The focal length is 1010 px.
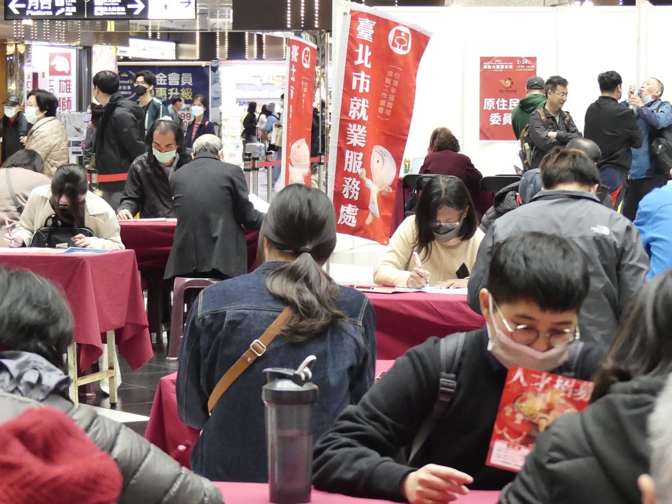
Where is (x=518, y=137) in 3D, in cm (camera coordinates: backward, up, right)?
(-965, 110, 175)

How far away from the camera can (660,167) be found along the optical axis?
9.43 meters

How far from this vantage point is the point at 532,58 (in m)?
11.5

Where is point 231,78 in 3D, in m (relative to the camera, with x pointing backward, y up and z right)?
(-21.16, 3.62, -2.18)

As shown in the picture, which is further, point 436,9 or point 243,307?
point 436,9

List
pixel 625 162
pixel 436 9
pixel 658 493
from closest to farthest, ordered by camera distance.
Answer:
1. pixel 658 493
2. pixel 625 162
3. pixel 436 9

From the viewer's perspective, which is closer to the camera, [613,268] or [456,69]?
[613,268]

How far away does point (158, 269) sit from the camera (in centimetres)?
753

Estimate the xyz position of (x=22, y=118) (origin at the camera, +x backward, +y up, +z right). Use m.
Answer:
(-13.02, 1.70, -4.01)

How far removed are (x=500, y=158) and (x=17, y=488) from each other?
10.8 metres

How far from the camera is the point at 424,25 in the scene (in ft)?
37.7

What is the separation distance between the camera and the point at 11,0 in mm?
11595

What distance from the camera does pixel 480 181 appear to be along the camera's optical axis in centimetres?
921

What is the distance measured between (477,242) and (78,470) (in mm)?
3788

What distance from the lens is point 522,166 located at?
10.2m

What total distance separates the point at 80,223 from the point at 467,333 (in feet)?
15.1

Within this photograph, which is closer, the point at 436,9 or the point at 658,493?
the point at 658,493

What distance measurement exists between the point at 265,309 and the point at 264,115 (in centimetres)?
1603

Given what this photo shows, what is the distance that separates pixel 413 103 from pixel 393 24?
1.59ft

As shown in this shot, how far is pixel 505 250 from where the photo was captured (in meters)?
2.01

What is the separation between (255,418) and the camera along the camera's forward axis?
2.70m

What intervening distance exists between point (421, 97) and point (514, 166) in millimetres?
1904

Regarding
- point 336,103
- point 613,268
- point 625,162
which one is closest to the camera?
point 613,268
